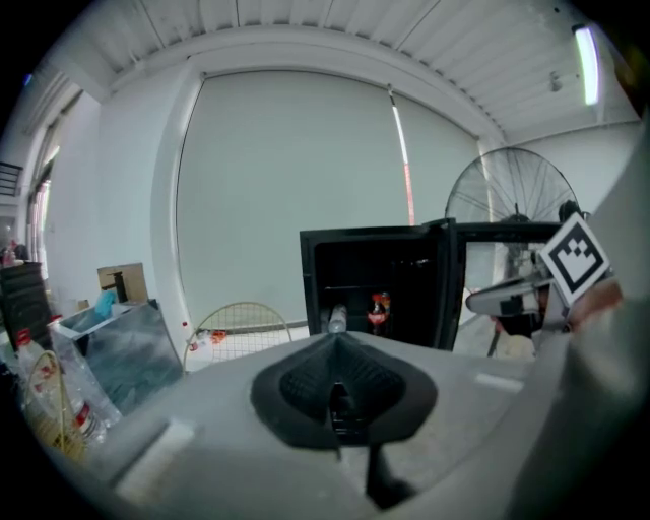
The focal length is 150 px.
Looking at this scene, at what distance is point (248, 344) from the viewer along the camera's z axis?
2.980ft

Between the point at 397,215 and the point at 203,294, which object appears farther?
the point at 397,215

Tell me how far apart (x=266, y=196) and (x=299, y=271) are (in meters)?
0.548

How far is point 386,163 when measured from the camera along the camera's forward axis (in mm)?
1103

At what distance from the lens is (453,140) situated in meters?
1.281

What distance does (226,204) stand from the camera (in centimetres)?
85.4

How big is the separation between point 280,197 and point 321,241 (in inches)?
28.64

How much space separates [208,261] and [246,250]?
0.280m

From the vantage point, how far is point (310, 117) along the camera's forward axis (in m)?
0.909

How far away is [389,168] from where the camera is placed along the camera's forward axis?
111.4cm

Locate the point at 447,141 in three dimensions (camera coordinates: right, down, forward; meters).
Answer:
(1.320, -1.345, 1.255)

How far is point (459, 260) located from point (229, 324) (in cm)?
135.8

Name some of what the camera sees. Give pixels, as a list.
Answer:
- standing fan (512, 193)

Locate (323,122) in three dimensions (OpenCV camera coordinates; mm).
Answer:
(-69, -1035, 938)

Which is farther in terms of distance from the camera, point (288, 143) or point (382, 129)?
point (382, 129)

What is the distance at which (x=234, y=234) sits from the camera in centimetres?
89.1

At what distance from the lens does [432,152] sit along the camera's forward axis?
1.212 m
